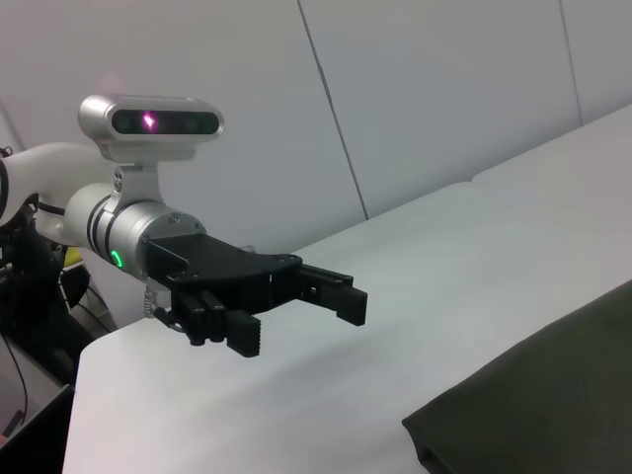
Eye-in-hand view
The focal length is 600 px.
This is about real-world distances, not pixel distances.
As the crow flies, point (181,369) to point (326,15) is 20 inches.
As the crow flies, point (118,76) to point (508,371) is 24 inches.
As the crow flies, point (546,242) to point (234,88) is 18 inches.
